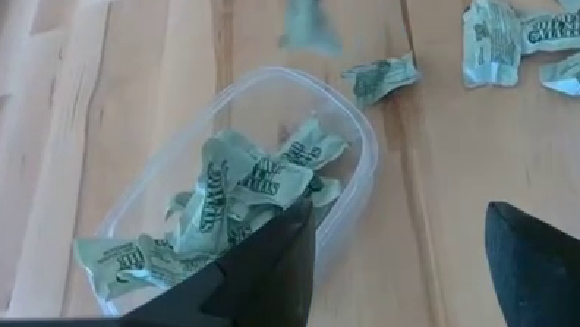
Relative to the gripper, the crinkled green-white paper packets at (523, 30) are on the right.
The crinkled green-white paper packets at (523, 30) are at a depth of 26.2 cm.
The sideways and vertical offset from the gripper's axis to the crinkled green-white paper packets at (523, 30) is 8.1 cm to the right and 2.3 cm up.
